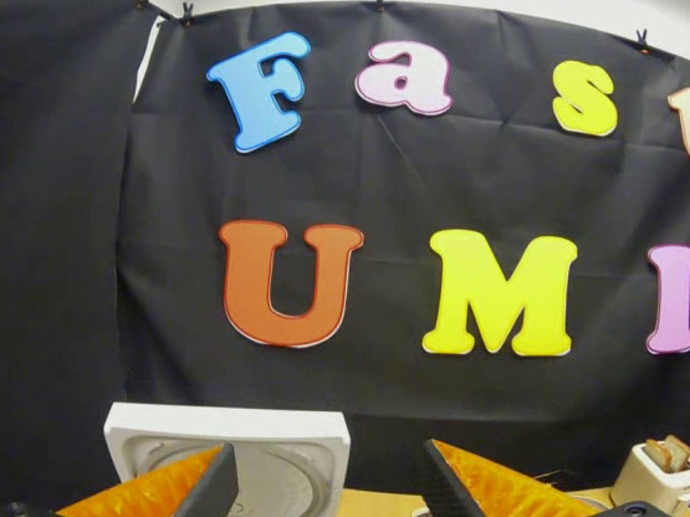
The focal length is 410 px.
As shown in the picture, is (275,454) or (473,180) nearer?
(275,454)

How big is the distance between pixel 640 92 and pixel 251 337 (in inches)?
47.01

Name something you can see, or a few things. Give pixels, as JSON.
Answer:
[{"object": "toaster", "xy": [663, 471]}]

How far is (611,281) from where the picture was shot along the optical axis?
732 millimetres

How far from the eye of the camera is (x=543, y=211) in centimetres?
76.2

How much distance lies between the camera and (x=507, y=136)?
2.552ft

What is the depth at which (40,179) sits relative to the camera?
58.9 centimetres

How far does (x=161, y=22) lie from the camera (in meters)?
0.873

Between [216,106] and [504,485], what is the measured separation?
99.5 centimetres

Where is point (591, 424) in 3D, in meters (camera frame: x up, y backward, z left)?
(-0.420, -0.699, -0.561)

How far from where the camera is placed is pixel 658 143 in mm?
724

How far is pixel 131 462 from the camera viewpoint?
27.8 centimetres

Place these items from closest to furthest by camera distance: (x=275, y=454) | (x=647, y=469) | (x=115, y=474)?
(x=275, y=454) < (x=647, y=469) < (x=115, y=474)

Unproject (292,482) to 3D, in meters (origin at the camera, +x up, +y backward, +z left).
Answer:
(-0.242, -0.320, 0.050)

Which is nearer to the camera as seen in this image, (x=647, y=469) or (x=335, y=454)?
(x=335, y=454)

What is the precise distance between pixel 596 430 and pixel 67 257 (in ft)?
4.017

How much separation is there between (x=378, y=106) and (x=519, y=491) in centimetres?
86.9

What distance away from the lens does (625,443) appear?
657 mm
